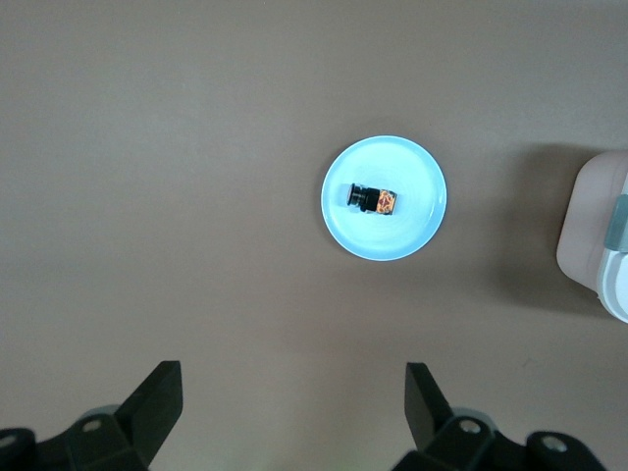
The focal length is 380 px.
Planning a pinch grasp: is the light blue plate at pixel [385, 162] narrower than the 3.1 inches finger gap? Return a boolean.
False
